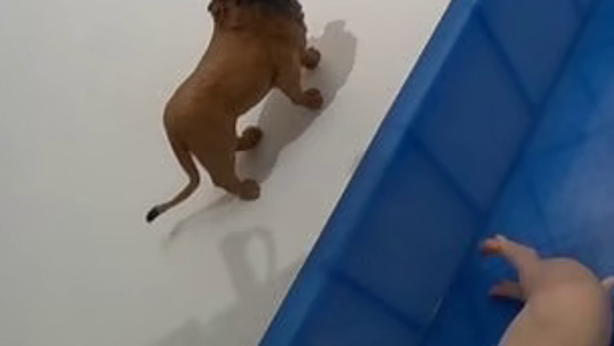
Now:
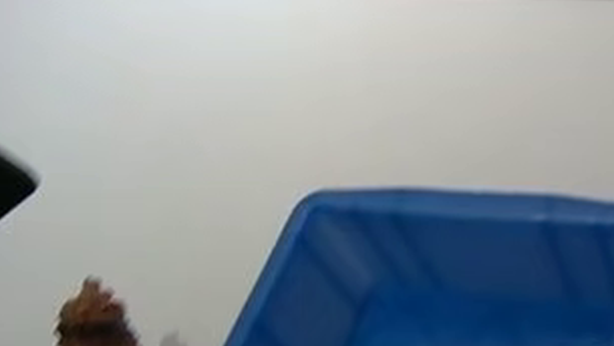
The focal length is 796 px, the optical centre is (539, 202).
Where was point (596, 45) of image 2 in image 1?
out of view
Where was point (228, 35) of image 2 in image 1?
out of view
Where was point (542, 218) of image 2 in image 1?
out of view
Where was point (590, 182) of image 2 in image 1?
out of view
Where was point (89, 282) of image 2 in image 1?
out of view
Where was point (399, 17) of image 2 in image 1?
out of view
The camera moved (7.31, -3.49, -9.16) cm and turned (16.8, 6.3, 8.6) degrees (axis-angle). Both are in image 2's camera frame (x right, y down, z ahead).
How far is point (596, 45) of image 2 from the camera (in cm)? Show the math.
Same point in image 1: out of view, so can't triangulate
Estimated depth ≈ 51.0 cm
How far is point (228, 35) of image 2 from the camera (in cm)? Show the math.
Same point in image 1: out of view, so can't triangulate
Estimated depth ≈ 62.3 cm
